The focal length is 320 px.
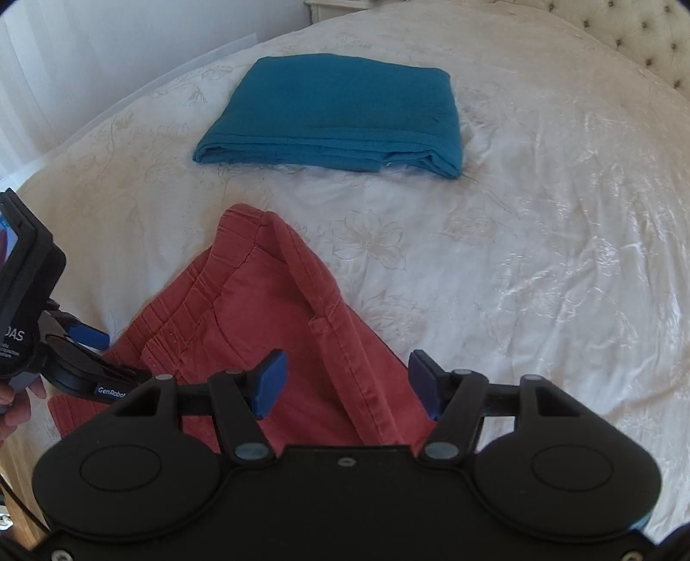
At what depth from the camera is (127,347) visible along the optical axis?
0.22m

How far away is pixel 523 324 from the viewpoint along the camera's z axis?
24.9 cm

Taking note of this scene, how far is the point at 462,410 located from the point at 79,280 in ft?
1.22

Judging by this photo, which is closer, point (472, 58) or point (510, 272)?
point (510, 272)

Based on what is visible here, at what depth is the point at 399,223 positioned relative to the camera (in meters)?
0.30

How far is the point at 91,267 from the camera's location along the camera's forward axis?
0.26 m

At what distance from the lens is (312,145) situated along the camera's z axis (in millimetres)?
329

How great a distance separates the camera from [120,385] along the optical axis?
0.545 ft

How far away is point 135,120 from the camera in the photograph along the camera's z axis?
0.37 meters

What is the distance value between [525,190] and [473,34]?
2.023ft

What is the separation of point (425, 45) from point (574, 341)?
638 mm

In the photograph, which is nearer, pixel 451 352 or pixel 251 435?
pixel 251 435

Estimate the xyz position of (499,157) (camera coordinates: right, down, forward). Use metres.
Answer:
(0.191, -0.163, 0.358)

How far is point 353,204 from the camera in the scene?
313mm

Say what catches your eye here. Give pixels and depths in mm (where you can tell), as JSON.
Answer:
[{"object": "folded teal garment", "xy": [337, 116], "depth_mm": 352}, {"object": "bedspread", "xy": [538, 258], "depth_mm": 281}, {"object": "pants", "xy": [242, 311], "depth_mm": 232}, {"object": "tufted headboard", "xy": [638, 39]}]

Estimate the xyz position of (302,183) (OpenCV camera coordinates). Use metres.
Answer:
(-0.052, -0.109, 0.330)

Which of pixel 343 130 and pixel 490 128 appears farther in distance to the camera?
pixel 490 128

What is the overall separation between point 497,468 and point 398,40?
2.459 ft
